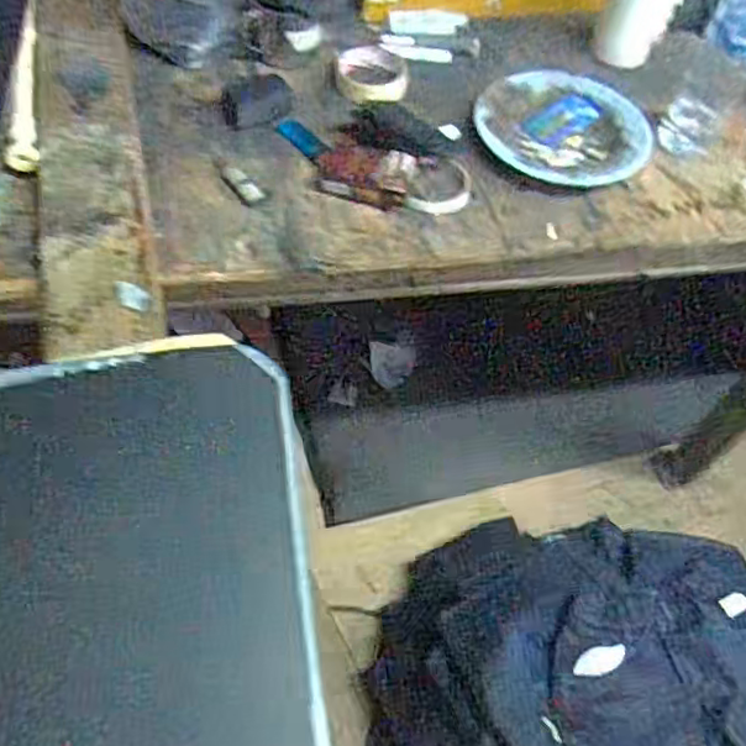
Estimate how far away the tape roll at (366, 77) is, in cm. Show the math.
Edges: (334, 74), (408, 74)
Actual size ≈ 8.9 cm
Apparent size = 408 − 334 = 74 px
Focal length ≈ 720 px
Distance from the camera = focal length × actual size / apparent size = 720 × 8.9 / 74 = 86.6 cm
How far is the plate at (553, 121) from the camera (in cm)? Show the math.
Edges: (473, 108), (654, 150)
Actual size ≈ 21.4 cm
Apparent size = √((654 − 473)² + (150 − 108)²) = 186 px
Distance from the camera = focal length × actual size / apparent size = 720 × 21.4 / 186 = 82.8 cm
